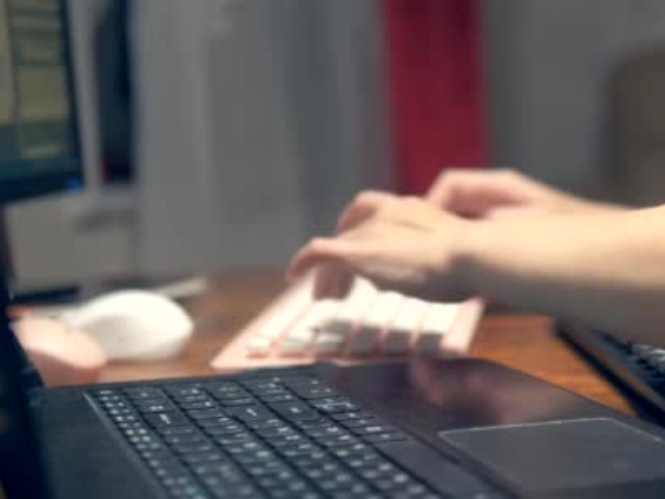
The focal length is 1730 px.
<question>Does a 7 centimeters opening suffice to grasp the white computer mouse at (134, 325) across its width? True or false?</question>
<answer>true</answer>
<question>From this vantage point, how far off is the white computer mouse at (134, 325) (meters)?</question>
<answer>about 1.263 meters</answer>
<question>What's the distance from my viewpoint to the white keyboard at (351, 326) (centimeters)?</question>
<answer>about 128.7 centimeters</answer>
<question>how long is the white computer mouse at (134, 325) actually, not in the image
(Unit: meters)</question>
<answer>about 0.097 meters</answer>
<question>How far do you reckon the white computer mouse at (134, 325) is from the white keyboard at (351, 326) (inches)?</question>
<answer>about 6.3 inches</answer>
